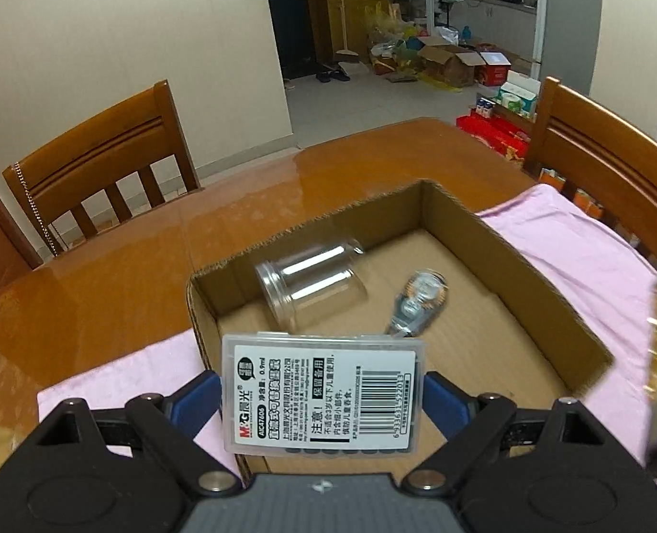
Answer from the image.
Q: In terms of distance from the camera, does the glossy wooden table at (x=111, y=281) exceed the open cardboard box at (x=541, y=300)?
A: yes
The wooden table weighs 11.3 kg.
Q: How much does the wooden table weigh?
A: 11.3 kg
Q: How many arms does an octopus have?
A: Eight
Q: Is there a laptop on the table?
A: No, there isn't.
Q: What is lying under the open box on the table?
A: A pale pink cloth
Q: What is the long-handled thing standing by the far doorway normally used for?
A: It is normally used for sweeping floors.
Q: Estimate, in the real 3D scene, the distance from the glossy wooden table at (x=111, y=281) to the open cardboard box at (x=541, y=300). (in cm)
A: 47.0 cm
